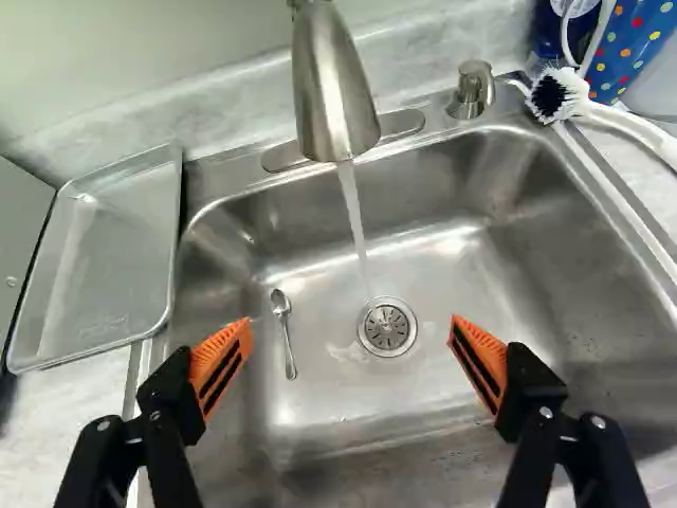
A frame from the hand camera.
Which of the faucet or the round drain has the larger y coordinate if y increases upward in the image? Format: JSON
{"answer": "the faucet"}

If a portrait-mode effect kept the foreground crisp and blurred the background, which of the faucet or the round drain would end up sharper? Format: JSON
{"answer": "the faucet"}

